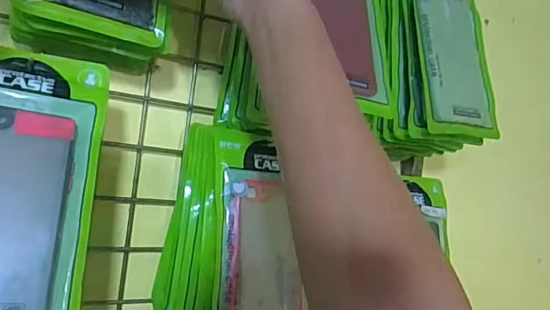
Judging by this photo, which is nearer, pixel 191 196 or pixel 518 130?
pixel 191 196

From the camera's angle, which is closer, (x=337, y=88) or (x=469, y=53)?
(x=337, y=88)

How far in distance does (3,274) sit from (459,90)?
1.488ft

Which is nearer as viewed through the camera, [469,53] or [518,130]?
[469,53]

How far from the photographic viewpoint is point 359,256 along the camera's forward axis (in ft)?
0.766

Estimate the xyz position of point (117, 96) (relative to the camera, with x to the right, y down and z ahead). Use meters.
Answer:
(-0.160, -0.059, 0.462)

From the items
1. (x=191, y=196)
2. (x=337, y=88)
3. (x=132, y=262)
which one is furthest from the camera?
(x=132, y=262)

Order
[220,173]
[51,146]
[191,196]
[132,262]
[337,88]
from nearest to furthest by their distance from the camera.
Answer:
[337,88], [51,146], [220,173], [191,196], [132,262]

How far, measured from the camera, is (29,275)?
29.0cm

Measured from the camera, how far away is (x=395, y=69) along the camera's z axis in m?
0.518

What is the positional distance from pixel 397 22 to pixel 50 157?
0.386 meters

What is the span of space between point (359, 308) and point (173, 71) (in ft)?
1.139

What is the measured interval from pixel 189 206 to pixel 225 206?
60mm

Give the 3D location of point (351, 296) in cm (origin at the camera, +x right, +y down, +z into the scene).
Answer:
(3.8, 7.1, 23.0)

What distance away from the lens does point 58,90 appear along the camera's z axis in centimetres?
33.6

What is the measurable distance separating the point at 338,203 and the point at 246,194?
6.59 inches

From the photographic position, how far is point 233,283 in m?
0.388

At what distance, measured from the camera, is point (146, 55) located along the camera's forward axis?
405 millimetres

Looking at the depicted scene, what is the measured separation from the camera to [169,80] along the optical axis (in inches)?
19.28

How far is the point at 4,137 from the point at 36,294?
10.7cm

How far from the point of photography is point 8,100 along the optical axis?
31.6 centimetres

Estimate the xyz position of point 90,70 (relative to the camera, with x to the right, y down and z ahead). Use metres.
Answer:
(-0.145, -0.066, 0.356)

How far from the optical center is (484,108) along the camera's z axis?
0.516 m
